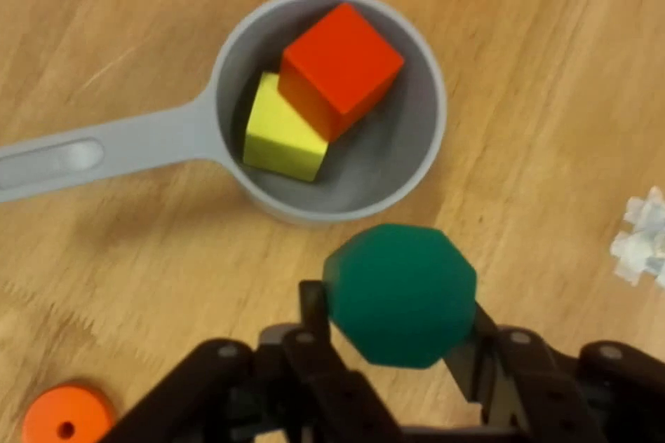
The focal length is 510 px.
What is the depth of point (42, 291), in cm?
23.1
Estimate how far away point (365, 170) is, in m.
0.243
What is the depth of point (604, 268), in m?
0.255
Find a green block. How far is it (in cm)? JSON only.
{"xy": [400, 298], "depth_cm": 14.1}
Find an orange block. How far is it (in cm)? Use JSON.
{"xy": [342, 66], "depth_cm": 18.5}
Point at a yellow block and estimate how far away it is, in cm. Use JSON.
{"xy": [283, 137], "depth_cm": 20.7}
